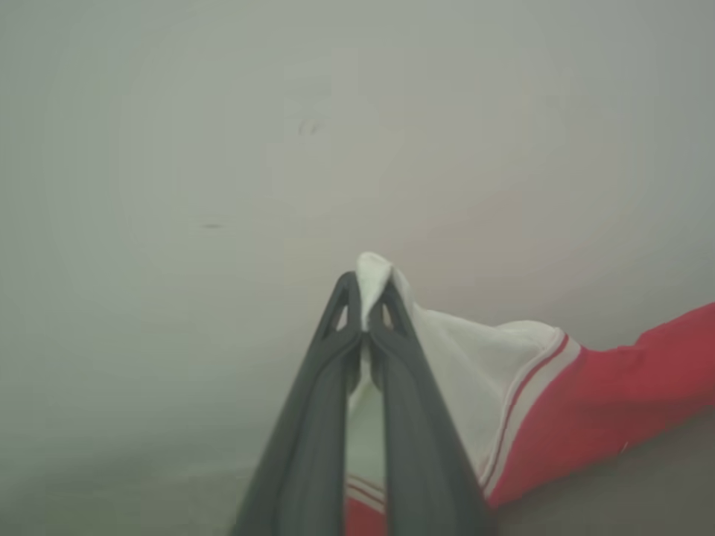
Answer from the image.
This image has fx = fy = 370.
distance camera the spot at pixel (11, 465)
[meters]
0.442m or so.
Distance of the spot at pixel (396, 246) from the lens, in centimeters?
I'd estimate 40.3cm.
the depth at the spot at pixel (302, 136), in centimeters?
Roughly 35.6cm.
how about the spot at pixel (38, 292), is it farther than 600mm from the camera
Nope.
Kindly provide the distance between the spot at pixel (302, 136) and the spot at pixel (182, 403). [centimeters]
They're about 35.0cm apart.
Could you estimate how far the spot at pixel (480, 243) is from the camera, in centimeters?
Depth: 41.1cm.
